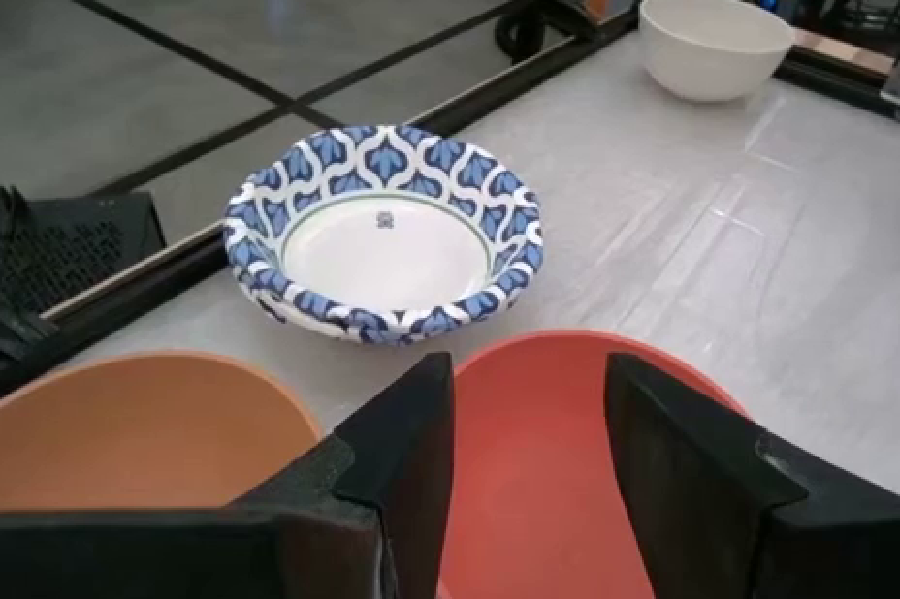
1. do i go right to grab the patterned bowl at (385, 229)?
no
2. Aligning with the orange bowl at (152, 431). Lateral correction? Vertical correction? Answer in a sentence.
The move is 5.7 inches left and 3.8 inches down.
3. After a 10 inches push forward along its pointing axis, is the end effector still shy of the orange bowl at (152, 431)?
no
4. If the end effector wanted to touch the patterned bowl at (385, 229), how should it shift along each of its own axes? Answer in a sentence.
Using the gripper's own axes, the move from the fingertips to the patterned bowl at (385, 229) is 2.7 inches left, 2.3 inches down and 12.0 inches forward.
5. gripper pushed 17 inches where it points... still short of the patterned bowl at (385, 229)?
no
